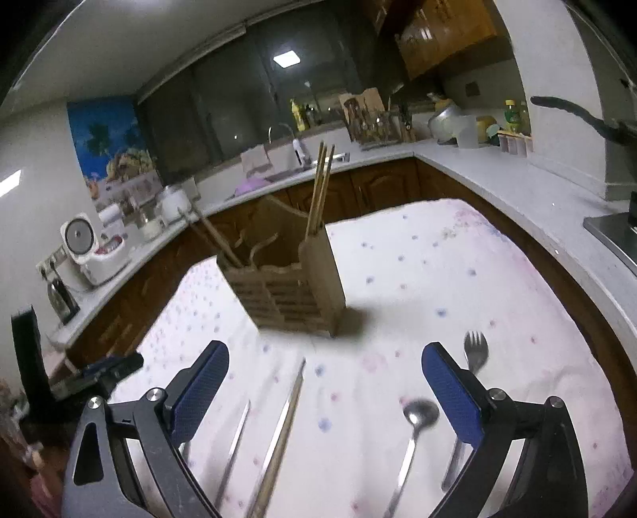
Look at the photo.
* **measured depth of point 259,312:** 36 cm
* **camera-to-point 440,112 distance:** 96 cm
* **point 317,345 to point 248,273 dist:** 13 cm
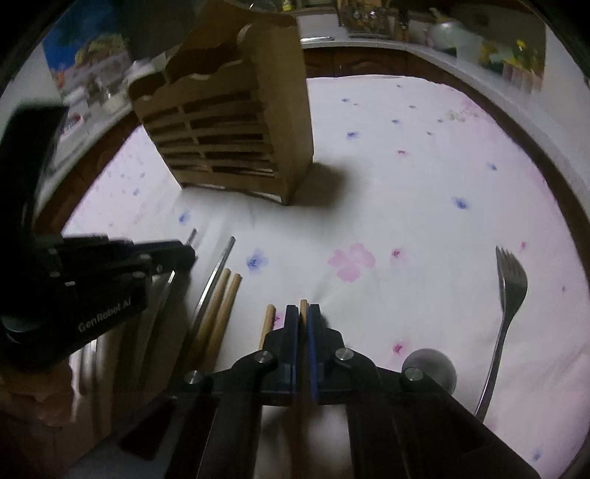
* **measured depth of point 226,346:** 12 cm
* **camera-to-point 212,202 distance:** 19 cm
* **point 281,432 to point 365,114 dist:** 34 cm
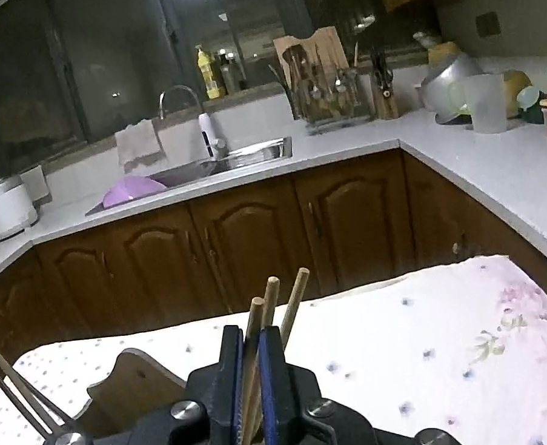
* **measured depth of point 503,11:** 100 cm
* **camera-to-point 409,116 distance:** 139 cm
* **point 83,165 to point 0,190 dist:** 47 cm
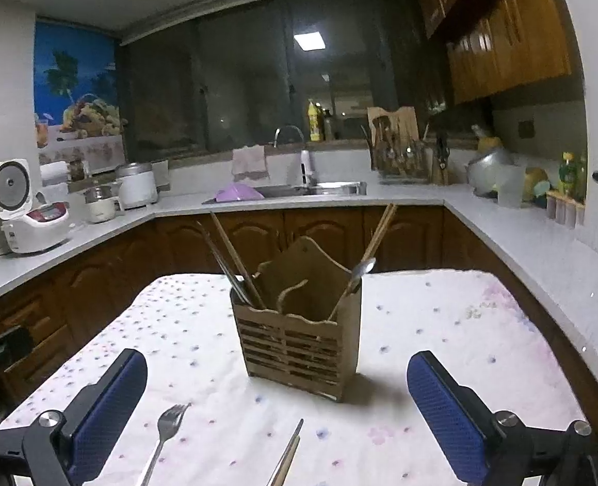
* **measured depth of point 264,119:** 200 cm
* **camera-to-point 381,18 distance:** 164 cm
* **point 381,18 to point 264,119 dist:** 107 cm
